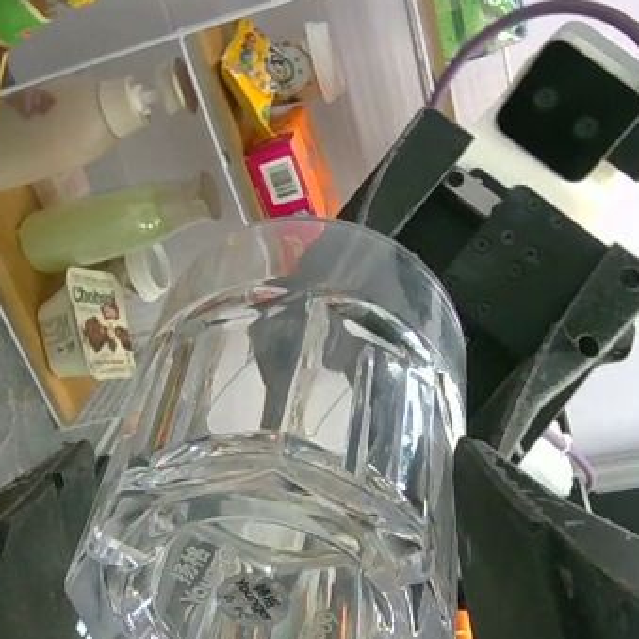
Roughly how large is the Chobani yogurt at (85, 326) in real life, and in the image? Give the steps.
Actual size ≈ 10.0 cm
Edges: (85, 270), (85, 374)
Size in the image = 374 - 270 = 104 px
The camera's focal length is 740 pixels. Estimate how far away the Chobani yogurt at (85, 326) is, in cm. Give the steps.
Depth = focal length * actual size / size in the image = 740 * 10.0 / 104 = 71.2 cm
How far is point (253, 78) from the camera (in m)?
0.58
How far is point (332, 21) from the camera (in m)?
0.73
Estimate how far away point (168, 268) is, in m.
0.82
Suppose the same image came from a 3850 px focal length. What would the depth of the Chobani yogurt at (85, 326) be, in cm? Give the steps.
Depth = focal length * actual size / size in the image = 3850 * 10.0 / 104 = 370.2 cm
